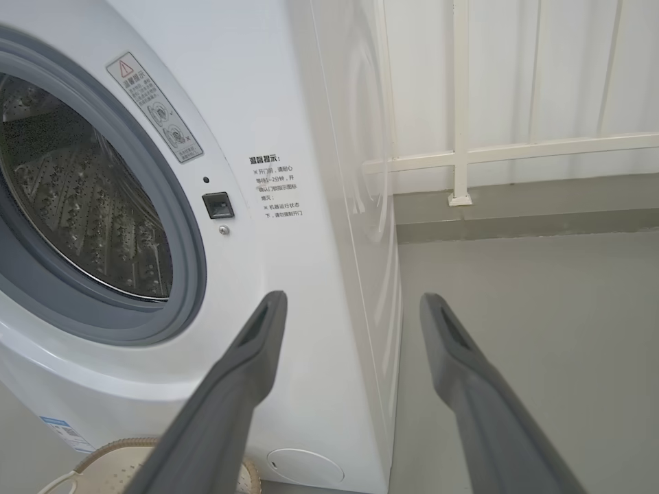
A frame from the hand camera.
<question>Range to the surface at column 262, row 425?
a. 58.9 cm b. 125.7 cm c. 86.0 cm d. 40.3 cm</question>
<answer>d.</answer>
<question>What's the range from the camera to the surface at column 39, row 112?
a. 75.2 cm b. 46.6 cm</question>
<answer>b.</answer>
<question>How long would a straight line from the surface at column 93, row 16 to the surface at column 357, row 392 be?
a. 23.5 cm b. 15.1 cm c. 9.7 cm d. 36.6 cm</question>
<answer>d.</answer>
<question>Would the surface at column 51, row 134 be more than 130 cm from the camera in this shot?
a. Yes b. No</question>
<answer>b.</answer>
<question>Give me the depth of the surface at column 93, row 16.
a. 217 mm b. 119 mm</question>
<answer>a.</answer>
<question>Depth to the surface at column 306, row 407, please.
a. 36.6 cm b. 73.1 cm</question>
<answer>a.</answer>
